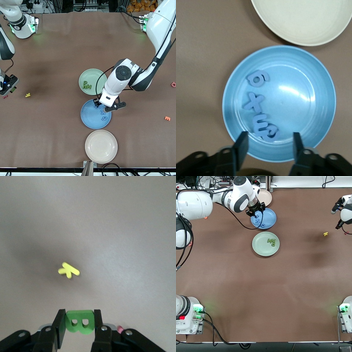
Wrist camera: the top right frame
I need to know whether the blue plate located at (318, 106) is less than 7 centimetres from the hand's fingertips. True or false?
false
